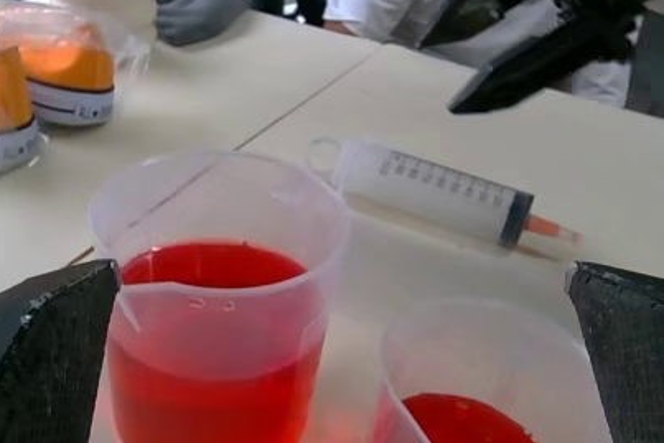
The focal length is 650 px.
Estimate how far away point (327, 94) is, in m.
0.593
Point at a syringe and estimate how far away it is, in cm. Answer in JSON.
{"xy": [481, 208], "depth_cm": 40.2}
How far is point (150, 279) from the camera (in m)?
0.265
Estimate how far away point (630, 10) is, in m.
0.298
